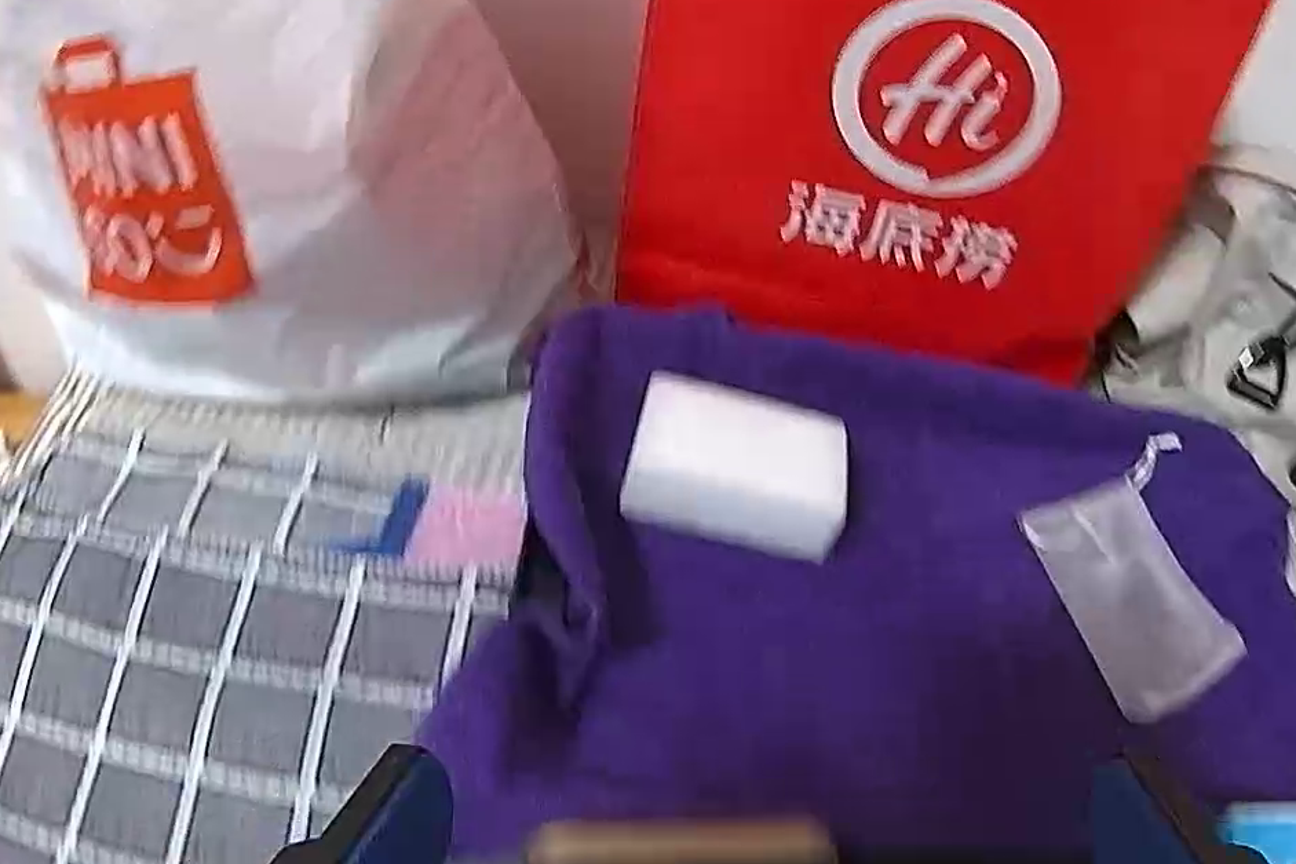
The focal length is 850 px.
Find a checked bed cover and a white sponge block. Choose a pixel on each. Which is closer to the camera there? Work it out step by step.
Checked bed cover: pixel (165, 669), depth ≈ 24.0 cm
White sponge block: pixel (736, 470), depth ≈ 30.4 cm
Comparison: 24.0 < 30.4
Closer: checked bed cover
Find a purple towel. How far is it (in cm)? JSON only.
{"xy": [855, 642], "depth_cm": 31.1}
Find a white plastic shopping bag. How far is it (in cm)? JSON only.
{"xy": [233, 48], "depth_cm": 17.1}
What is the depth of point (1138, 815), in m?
0.091
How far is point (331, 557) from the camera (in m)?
0.283
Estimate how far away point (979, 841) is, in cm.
27.0
